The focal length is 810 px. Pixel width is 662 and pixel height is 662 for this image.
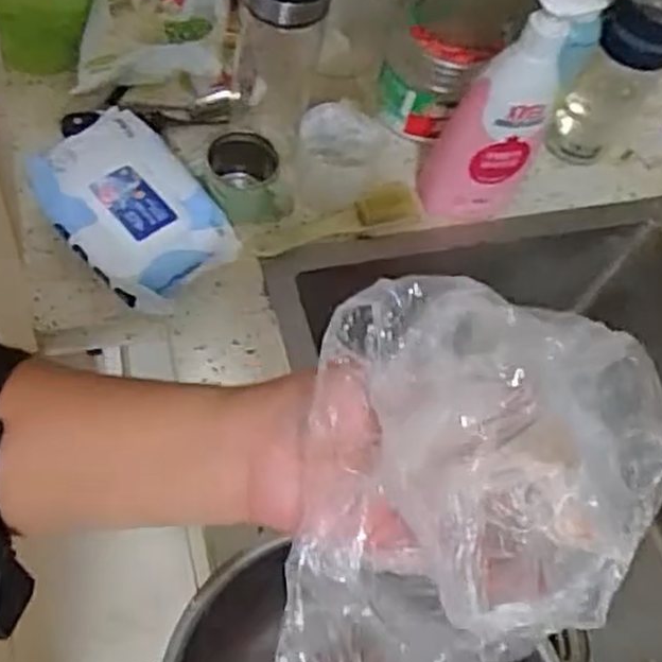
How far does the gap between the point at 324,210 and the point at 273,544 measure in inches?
12.62

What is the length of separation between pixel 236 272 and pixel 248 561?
273 mm

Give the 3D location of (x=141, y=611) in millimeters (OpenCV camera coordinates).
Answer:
(-306, 449, 1252)

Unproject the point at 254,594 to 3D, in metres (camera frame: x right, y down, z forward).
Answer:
(-0.050, 0.165, 0.498)

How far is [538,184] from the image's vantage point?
0.77 metres

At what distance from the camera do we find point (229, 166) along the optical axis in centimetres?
70.2

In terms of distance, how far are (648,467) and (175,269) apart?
408 mm

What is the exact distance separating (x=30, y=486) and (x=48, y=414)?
0.03 m

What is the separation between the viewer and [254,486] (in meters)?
0.32

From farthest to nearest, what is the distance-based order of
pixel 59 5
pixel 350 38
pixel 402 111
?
1. pixel 350 38
2. pixel 402 111
3. pixel 59 5

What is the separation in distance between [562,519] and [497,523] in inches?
0.82

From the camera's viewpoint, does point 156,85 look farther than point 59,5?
Yes

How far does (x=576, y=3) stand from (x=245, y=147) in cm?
27.6

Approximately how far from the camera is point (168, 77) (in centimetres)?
75.0

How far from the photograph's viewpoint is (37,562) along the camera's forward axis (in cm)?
125.8

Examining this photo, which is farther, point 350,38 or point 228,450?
point 350,38

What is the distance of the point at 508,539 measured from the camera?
0.28m

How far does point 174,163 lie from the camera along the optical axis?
0.68 meters

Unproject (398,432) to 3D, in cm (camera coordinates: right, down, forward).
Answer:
(2.3, 3.7, 29.3)

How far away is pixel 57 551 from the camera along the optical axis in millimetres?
1274

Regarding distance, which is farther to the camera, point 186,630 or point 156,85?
point 156,85

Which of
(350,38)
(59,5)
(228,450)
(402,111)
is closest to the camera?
(228,450)

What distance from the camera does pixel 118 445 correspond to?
318 millimetres
